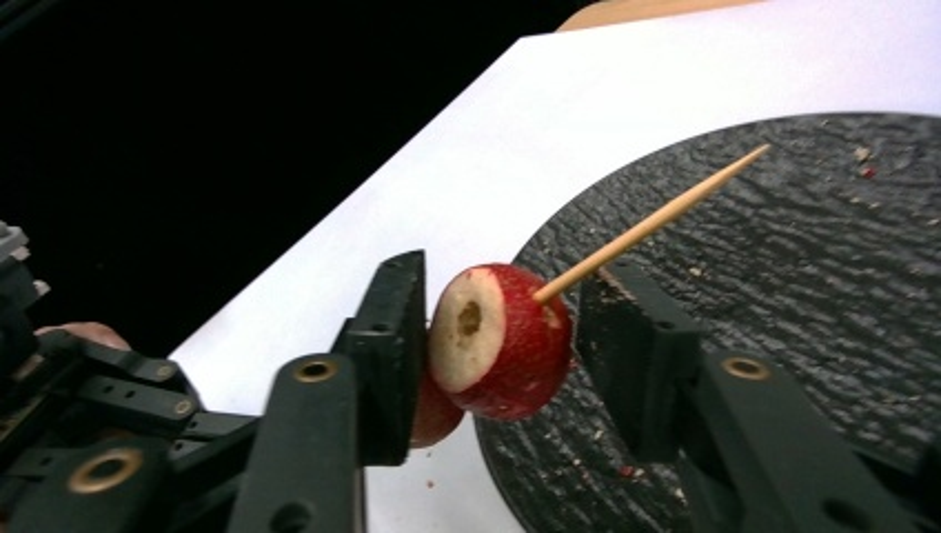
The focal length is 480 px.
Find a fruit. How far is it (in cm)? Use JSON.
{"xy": [498, 334], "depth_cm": 8.8}
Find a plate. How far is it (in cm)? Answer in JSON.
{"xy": [795, 260], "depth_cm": 18.0}
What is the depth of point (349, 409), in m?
0.062
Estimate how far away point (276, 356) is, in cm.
36.8
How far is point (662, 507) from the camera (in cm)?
14.6
